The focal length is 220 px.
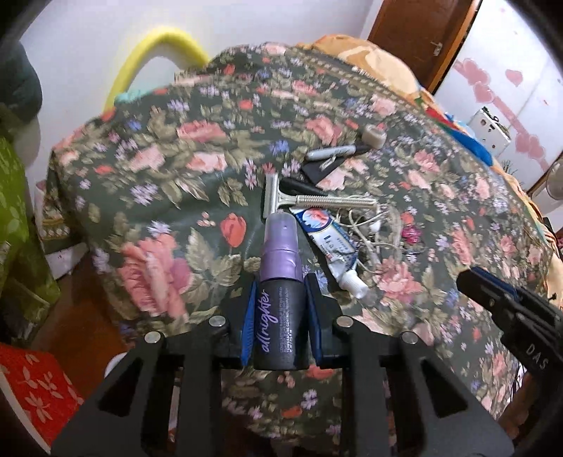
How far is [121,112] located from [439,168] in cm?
52.5

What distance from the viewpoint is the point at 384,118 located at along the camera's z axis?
34.4cm

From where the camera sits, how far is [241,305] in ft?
0.292

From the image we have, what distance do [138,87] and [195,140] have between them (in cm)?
81.4

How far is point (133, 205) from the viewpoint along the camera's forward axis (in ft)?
0.436

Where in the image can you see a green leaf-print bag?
(11, 218)

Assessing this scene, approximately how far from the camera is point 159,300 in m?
0.124

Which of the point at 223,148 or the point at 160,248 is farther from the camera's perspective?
the point at 223,148

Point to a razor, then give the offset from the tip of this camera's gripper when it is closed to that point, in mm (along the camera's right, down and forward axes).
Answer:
[316,201], offset (33, -59, 71)

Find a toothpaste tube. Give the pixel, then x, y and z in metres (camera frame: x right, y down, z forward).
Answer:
[330, 246], at (0.041, 0.017, 0.180)

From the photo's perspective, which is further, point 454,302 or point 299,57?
point 299,57

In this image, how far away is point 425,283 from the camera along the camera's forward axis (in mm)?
189

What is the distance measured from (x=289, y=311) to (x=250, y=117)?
0.242 m

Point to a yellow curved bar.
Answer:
[158,38]

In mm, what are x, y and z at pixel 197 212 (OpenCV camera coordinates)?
(-65, -11, 157)

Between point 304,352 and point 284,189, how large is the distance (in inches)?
6.13

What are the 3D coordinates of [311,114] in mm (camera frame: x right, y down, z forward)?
(45, -169, 294)

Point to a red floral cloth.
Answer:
(35, 386)

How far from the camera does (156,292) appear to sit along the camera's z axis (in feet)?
0.407

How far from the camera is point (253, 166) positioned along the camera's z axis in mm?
186

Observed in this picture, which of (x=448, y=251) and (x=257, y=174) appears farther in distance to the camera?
(x=448, y=251)

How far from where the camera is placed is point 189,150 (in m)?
0.182

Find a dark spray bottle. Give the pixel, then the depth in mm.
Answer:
[280, 316], 92 mm
